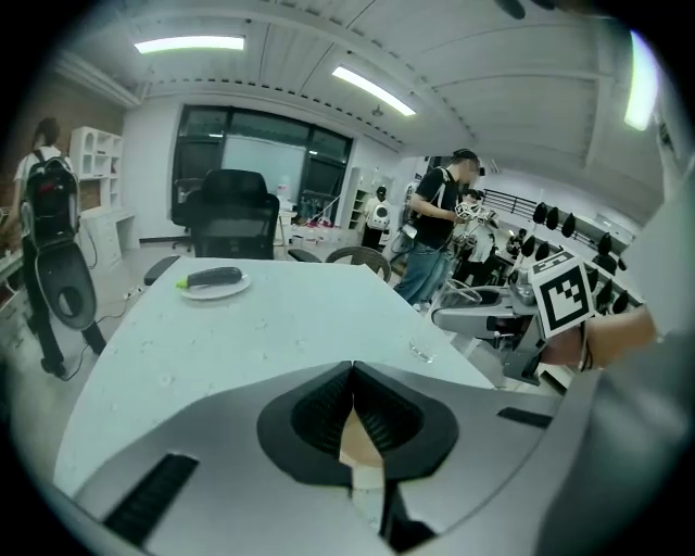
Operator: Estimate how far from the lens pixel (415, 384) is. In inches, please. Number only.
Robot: 3
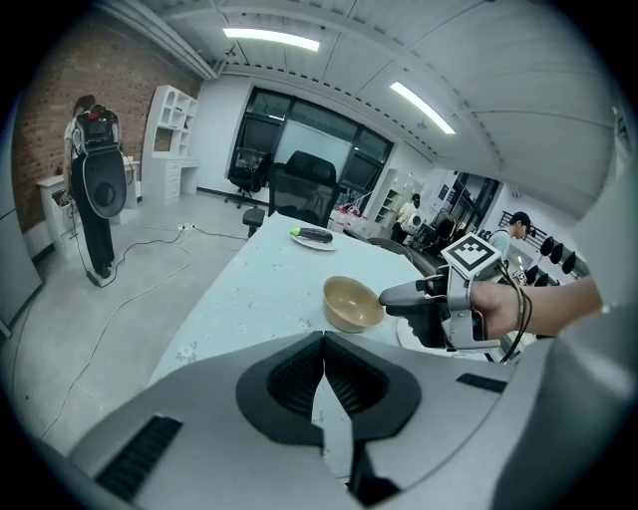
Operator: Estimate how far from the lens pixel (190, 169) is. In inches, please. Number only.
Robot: 89
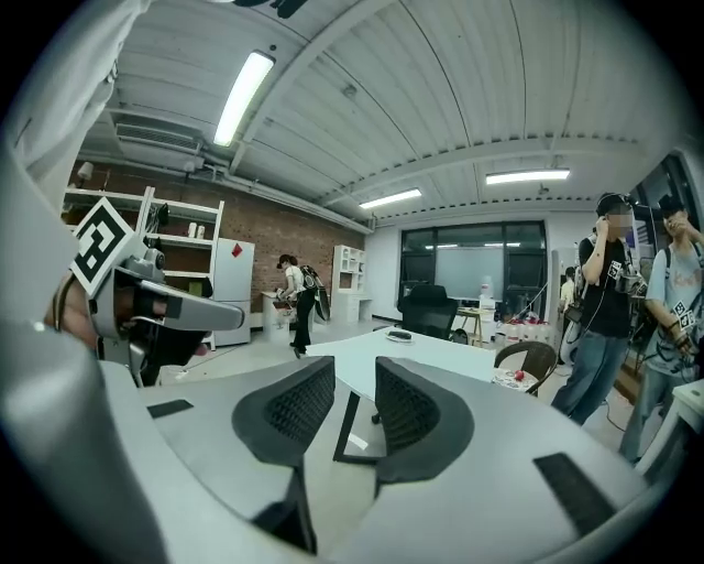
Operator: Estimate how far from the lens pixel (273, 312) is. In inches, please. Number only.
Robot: 101
